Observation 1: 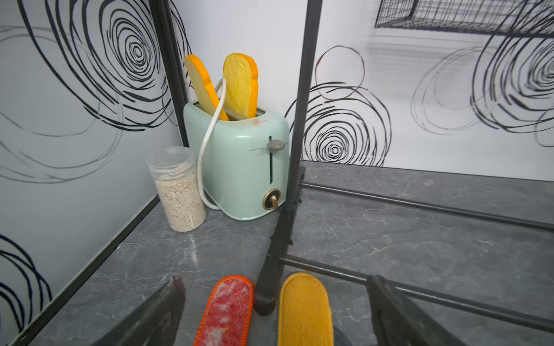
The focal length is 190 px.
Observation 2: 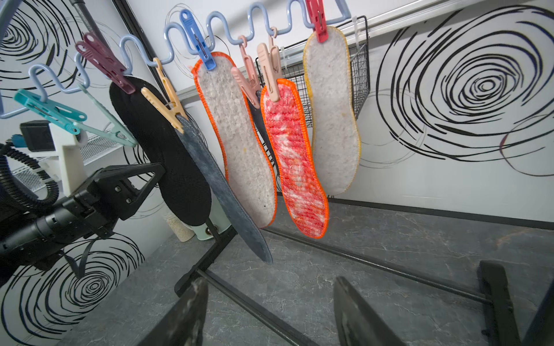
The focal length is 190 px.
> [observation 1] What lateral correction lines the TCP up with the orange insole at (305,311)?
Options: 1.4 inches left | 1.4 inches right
1.4 inches right
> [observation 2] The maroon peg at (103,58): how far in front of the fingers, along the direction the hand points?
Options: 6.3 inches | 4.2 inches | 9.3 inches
6.3 inches
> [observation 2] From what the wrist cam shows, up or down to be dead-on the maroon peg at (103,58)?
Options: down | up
up
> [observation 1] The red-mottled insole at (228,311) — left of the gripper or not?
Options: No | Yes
Yes
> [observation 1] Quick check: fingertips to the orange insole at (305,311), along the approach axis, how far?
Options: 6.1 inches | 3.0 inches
3.0 inches
